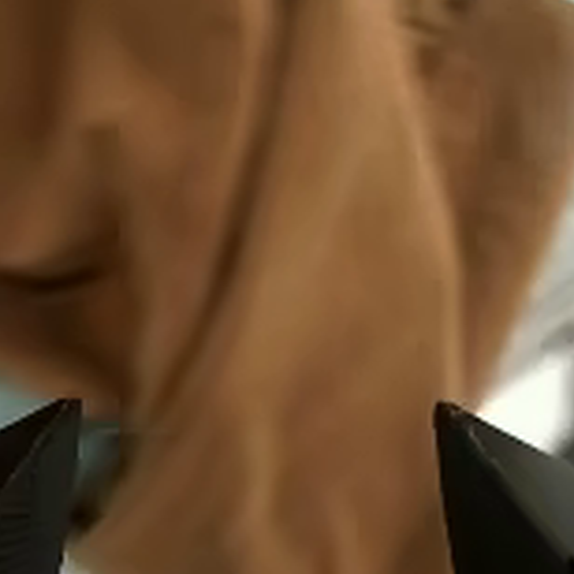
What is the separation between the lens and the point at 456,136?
36.7 centimetres

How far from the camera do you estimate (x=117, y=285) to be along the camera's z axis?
0.884 feet

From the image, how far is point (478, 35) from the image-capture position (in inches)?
14.22

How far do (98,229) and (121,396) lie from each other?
0.06 metres

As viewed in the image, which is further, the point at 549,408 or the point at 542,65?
the point at 549,408

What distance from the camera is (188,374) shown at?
295 mm

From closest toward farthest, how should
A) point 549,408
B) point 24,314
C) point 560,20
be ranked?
1. point 24,314
2. point 560,20
3. point 549,408

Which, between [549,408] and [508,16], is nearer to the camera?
[508,16]

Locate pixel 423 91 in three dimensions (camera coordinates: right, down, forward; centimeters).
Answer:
(5.4, -7.7, 35.5)

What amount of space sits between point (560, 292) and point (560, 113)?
169 millimetres

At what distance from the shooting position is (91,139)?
0.24 meters

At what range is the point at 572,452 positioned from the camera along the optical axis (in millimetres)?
589

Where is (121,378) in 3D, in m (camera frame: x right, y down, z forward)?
(-0.052, 0.029, 0.280)

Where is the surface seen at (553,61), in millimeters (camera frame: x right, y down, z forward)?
(105, -89, 357)

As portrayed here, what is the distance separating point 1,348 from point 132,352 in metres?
0.04

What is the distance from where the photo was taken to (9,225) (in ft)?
0.77

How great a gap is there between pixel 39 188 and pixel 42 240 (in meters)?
0.01

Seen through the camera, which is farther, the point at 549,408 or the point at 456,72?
the point at 549,408

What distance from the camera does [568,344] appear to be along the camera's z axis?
1.693 feet

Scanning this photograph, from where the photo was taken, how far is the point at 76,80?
0.24 m

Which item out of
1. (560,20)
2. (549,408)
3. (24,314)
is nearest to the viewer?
(24,314)

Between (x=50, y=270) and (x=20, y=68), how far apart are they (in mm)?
55

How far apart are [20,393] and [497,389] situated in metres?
0.29
